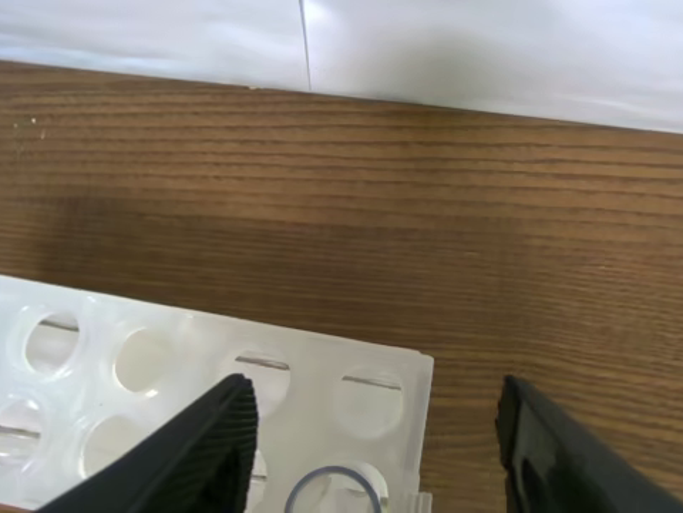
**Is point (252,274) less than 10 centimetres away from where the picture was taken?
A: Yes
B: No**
B

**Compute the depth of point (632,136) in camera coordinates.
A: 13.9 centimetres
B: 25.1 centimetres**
B

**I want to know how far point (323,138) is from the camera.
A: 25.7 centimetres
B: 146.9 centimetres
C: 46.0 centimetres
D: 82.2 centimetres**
A

